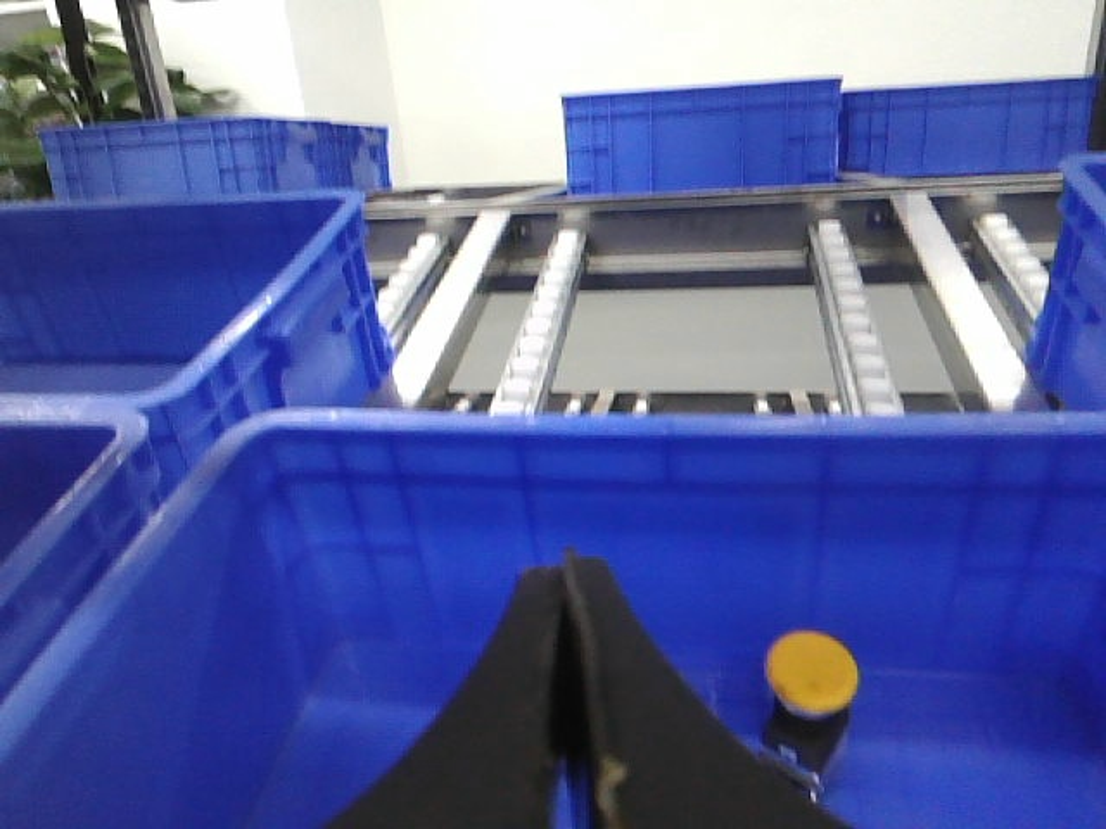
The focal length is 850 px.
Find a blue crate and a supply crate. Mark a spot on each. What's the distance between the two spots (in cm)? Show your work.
Blue crate: at (754, 133), depth ≈ 136.7 cm
Supply crate: at (190, 156), depth ≈ 150.3 cm
Difference in the image plane ≈ 95.5 cm
Depth difference = 150.3 - 136.7 = 13.6 cm
Straight-line distance = √(difference in the image plane² + depth difference²) = √(95.5² + 13.6²) = 96.5 cm
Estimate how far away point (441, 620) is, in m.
0.482
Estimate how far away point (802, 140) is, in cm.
135.9
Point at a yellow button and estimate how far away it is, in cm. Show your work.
Position in the image: (813, 672)
Edges: (766, 674), (858, 674)
Span in the image = 858 - 766 = 92 px
Actual span ≈ 3.8 cm
Depth = focal length · actual span / span in the image = 850 · 3.8 / 92 = 35.1 cm
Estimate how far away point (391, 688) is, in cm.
47.5
